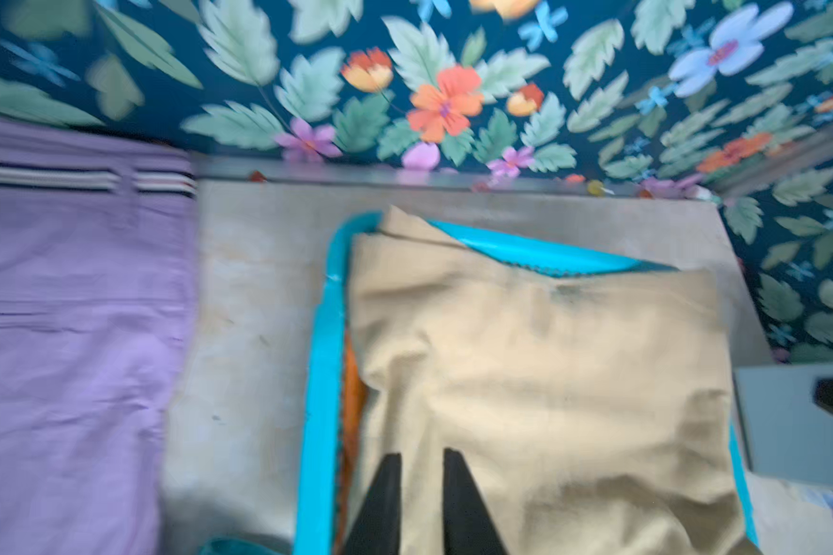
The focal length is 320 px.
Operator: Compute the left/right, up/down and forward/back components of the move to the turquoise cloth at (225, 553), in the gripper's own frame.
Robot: 13.2 centimetres left / 14.6 centimetres down / 4.6 centimetres forward
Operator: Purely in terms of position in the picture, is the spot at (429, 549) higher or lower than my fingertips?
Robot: lower
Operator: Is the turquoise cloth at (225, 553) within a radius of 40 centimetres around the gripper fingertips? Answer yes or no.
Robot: yes
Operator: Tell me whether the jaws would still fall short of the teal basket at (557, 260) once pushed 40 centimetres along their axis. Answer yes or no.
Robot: no
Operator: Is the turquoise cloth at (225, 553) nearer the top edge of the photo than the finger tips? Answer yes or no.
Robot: no
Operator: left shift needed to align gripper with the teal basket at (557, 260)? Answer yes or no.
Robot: no
